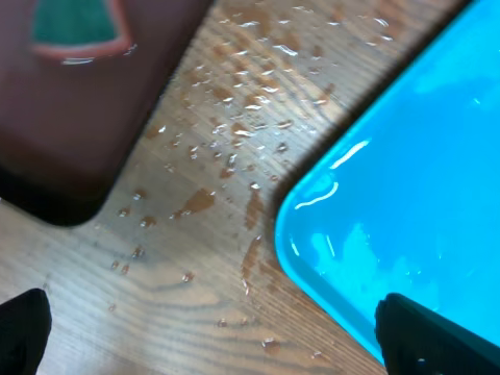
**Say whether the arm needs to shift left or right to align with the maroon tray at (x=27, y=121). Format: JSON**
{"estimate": "left"}

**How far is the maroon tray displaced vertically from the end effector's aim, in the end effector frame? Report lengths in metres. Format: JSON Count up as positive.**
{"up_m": 0.017}

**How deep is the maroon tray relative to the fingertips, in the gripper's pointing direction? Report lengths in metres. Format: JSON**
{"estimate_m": 0.139}

